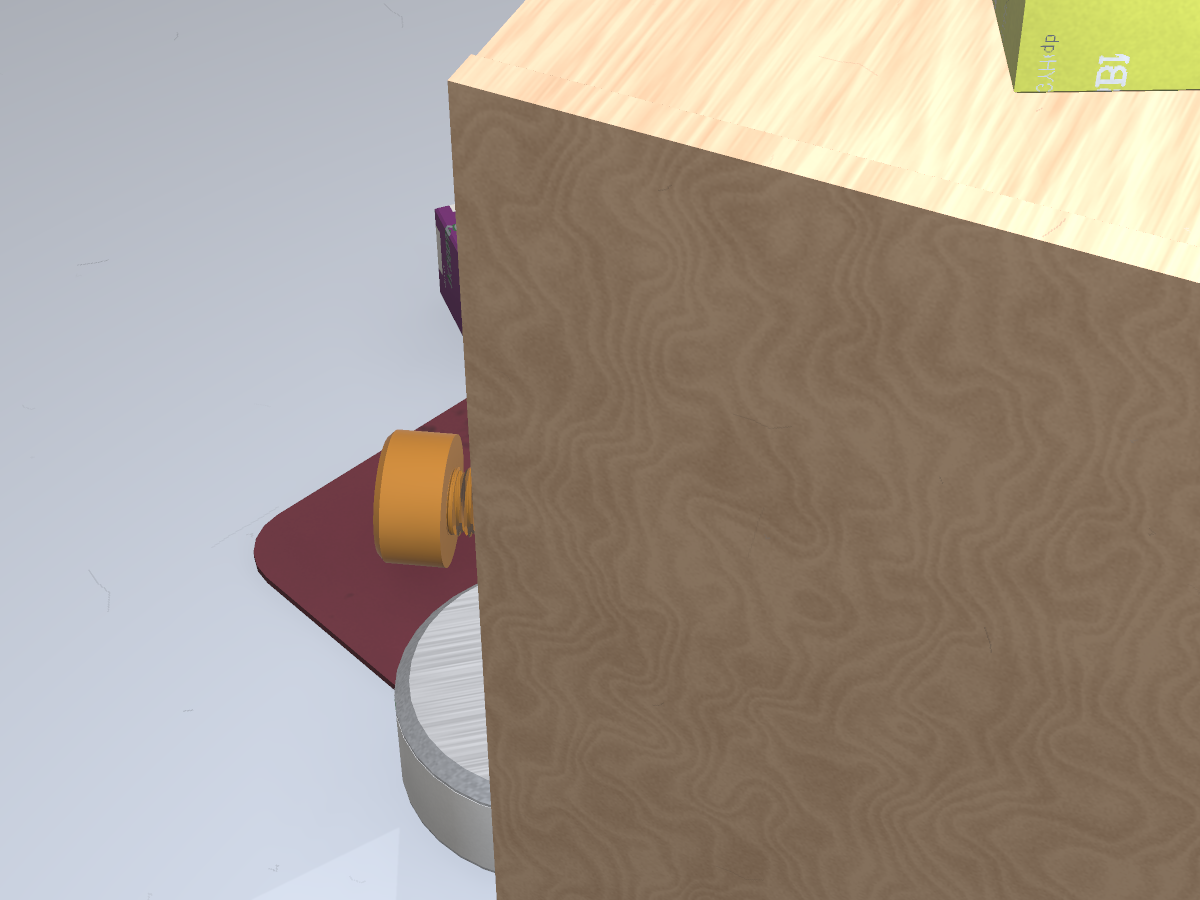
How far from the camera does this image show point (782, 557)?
39.0 cm

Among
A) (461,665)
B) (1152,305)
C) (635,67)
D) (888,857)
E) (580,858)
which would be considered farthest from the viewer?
(461,665)

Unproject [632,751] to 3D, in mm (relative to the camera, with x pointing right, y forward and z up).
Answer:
(6, 439, -54)

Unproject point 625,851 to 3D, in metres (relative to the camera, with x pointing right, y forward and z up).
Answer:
(0.005, 0.460, -0.075)

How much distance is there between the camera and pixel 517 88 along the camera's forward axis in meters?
0.35

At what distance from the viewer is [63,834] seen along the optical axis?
2.096ft

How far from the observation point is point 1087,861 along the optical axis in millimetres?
404

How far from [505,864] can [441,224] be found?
0.33 metres

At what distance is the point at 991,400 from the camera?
35.0 cm

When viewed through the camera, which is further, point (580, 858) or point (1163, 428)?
point (580, 858)

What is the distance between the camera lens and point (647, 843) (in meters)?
0.46

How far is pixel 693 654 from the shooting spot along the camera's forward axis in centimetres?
41.5

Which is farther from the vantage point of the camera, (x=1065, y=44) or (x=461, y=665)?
(x=461, y=665)

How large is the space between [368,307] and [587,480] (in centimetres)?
40.5

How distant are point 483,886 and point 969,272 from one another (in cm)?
32.8

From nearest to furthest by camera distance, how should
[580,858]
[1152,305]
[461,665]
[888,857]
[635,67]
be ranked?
[1152,305] → [635,67] → [888,857] → [580,858] → [461,665]

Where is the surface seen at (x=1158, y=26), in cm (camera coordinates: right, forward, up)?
(7.8, 34.5, 5.9)

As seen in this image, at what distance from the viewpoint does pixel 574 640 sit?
42.6 cm

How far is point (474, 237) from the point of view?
37.4 centimetres

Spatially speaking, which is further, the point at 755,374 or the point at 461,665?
the point at 461,665

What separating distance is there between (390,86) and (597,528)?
0.51m

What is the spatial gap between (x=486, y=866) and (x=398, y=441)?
0.13 metres

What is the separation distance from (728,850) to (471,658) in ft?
0.64
